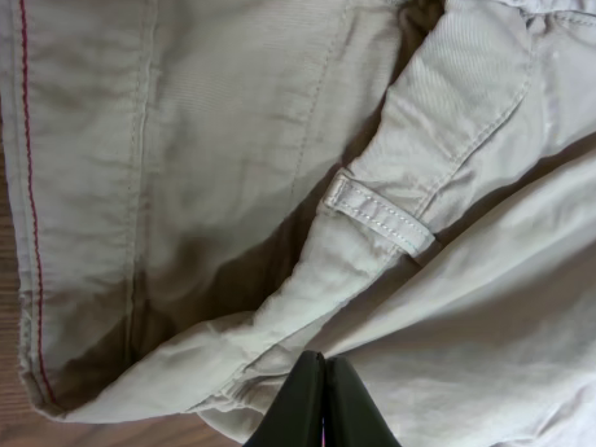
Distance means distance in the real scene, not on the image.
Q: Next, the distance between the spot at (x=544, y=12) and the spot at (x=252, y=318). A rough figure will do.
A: Around 0.15 m.
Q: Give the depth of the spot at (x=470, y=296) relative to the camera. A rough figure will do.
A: About 0.16 m.
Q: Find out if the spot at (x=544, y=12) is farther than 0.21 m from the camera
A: No
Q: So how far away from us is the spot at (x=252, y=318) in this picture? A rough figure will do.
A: Approximately 0.15 m.
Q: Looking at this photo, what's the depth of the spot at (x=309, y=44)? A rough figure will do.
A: 0.14 m.
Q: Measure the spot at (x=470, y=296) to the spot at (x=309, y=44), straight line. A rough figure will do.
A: Best guess: 0.11 m.
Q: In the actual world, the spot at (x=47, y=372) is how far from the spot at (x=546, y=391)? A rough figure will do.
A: Roughly 0.19 m in a straight line.
